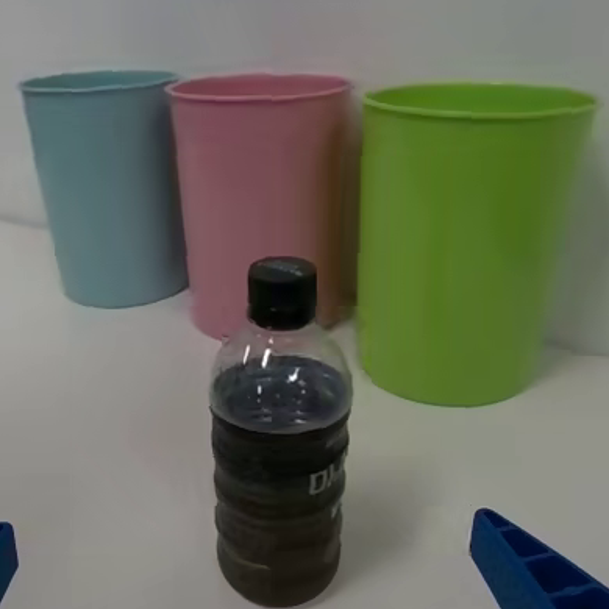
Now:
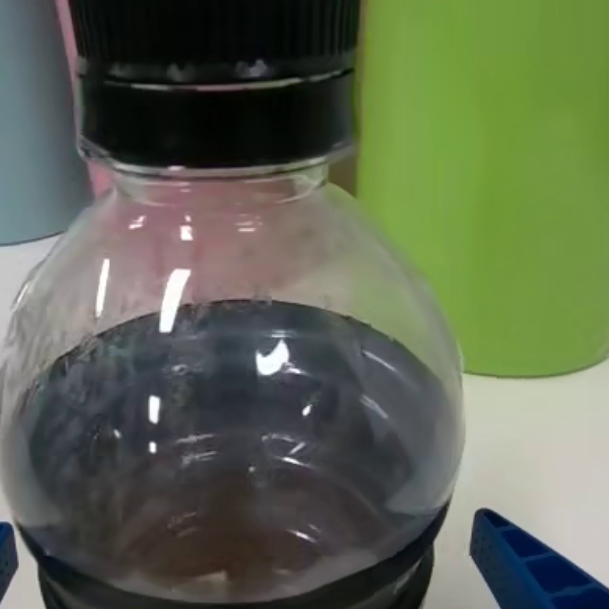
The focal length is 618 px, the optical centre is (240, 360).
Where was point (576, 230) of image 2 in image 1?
[477, 321]
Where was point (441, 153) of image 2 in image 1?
[400, 275]
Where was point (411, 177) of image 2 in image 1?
[385, 286]
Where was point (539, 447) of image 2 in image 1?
[453, 444]
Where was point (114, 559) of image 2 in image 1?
[249, 426]
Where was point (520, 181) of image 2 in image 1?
[443, 293]
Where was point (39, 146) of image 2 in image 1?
[154, 242]
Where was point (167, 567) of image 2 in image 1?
[263, 429]
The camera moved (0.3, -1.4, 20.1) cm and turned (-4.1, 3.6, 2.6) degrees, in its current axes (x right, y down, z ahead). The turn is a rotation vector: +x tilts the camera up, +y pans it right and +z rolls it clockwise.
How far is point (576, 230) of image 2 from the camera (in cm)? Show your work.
In image 1: (477, 321)
Lens distortion: small
Corrected for the turn = (477, 321) rotated by (4.1, -3.6, -2.6) degrees = (432, 268)
Parallax in x = 432 − 576 = -144 px
Pixels from centre = 432 − 240 = 192 px
Depth = (focal length × move right − pixels from centre × move ahead) / parallax = (618 × 0.3 − 192 × 20.1) / (-144) = (185.4 − 3859.2) / (-144) = -3673.8 / (-144) = 25.5 cm
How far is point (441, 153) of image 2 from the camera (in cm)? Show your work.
In image 1: (400, 275)
Lens distortion: small
Corrected for the turn = (400, 275) rotated by (4.1, -3.6, -2.6) degrees = (356, 225)
Parallax in x = 356 − 441 = -85 px
Pixels from centre = 356 − 240 = 116 px
Depth = (focal length × move right − pixels from centre × move ahead) / parallax = (618 × 0.3 − 116 × 20.1) / (-85) = (185.4 − 2331.6) / (-85) = -2146.2 / (-85) = 25.2 cm
